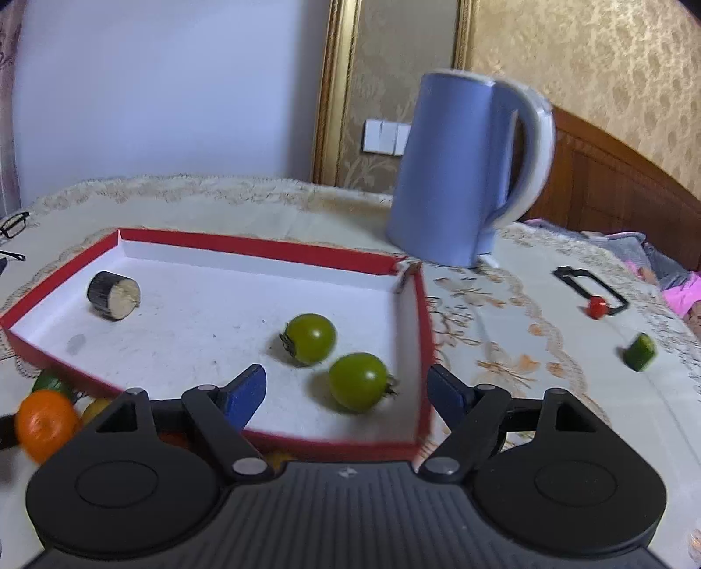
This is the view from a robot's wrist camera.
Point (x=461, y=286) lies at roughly 338mm from the camera.
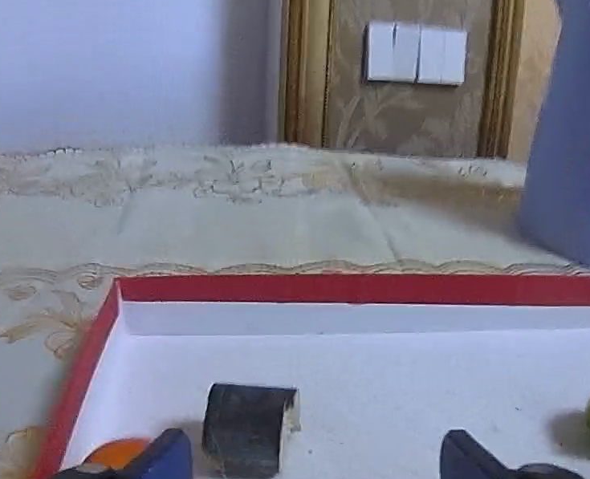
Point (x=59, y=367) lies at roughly 285mm from the camera.
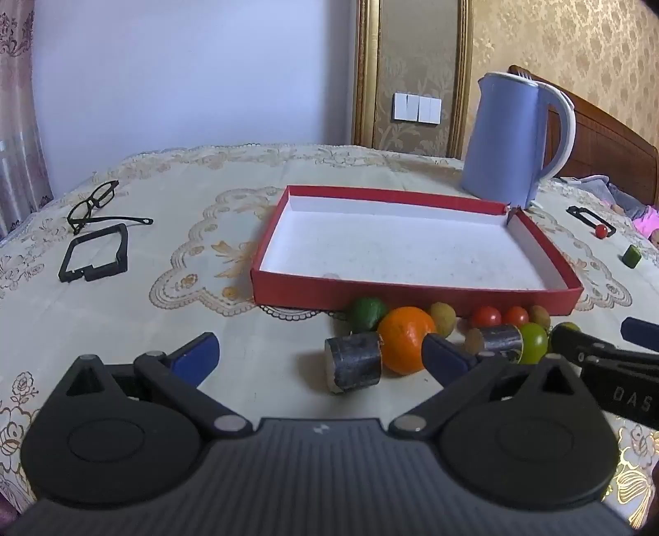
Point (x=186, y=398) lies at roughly 68mm from the camera.
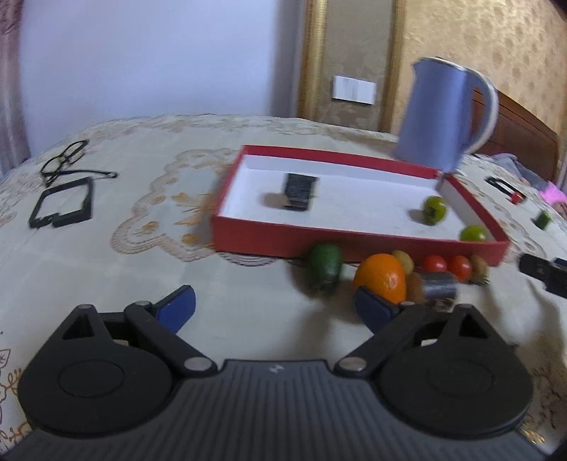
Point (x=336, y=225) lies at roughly 260mm from the camera.
